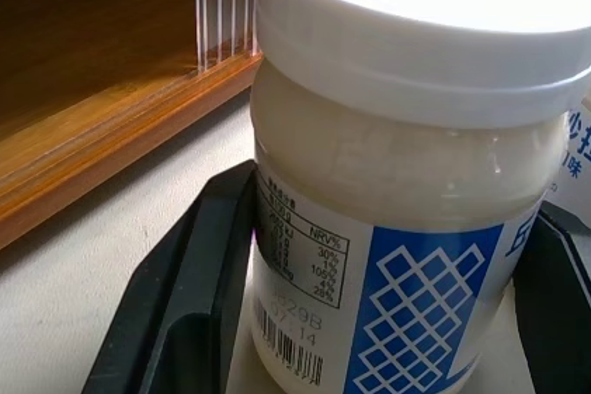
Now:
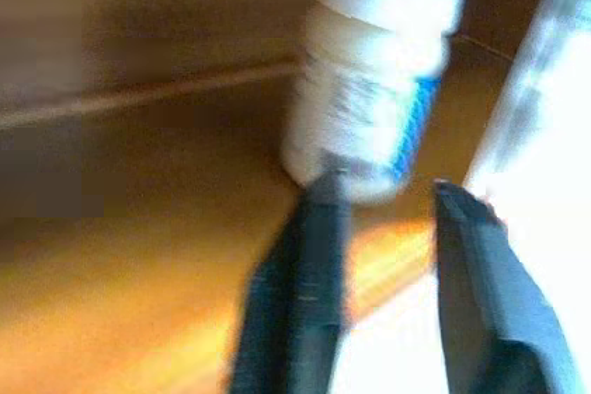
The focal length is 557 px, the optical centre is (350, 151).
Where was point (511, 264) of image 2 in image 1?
on the gripper
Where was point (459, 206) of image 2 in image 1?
on the gripper
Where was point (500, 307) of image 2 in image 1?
on the gripper
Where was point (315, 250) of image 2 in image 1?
on the gripper
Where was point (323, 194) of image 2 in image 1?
on the gripper
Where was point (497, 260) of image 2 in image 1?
on the gripper
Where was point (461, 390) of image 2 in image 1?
on the gripper
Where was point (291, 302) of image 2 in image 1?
on the gripper
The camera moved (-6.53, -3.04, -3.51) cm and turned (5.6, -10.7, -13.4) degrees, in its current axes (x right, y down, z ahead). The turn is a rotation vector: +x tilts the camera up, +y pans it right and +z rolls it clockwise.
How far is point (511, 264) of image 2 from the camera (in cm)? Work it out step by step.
Match in image 1: it moves with the camera, so can't triangulate
Estimated depth ≈ 8.6 cm
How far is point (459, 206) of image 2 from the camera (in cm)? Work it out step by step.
Match in image 1: it moves with the camera, so can't triangulate
Estimated depth ≈ 9.7 cm
